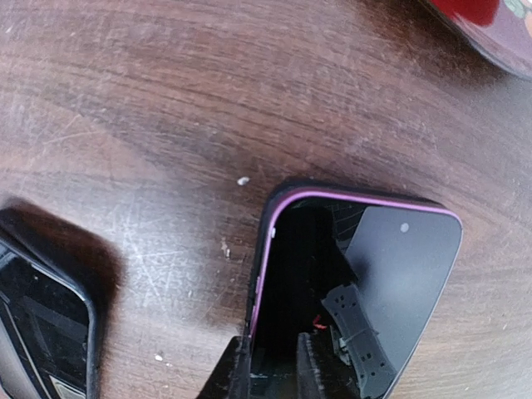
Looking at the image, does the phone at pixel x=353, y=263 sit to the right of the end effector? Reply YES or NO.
YES
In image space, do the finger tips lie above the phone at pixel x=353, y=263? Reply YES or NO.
NO
